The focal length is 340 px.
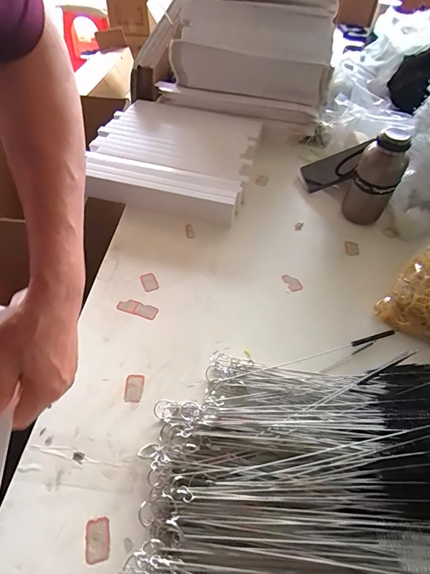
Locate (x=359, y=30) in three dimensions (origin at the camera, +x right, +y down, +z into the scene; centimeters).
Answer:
(45.9, -81.4, 109.6)

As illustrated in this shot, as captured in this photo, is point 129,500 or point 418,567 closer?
point 418,567

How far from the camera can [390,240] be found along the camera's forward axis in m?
0.626

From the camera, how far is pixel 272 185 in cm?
73.4

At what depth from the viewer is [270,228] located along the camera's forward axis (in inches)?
25.58

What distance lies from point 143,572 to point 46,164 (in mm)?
377

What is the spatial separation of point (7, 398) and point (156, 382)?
0.186m

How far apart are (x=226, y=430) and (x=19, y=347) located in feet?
0.763

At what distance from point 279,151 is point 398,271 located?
409 millimetres

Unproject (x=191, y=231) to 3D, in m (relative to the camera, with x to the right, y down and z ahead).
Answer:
(-0.042, -0.101, 0.629)

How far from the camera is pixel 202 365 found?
46.6 centimetres

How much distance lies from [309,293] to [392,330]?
129 millimetres

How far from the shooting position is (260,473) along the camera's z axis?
36.1 centimetres

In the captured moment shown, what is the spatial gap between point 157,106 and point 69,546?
0.830m

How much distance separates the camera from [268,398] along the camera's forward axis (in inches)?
16.73

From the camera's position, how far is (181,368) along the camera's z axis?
0.464 metres

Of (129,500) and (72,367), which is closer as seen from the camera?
(72,367)

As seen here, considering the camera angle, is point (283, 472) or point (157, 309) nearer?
point (283, 472)

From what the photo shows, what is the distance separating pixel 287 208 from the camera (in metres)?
0.676

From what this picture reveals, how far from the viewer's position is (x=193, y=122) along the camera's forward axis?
0.776 m

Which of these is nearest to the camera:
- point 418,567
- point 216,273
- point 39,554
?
point 418,567

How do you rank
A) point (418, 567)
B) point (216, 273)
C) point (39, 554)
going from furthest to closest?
point (216, 273) → point (39, 554) → point (418, 567)

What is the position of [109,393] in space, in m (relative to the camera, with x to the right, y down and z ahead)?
(-0.134, 0.135, 0.439)
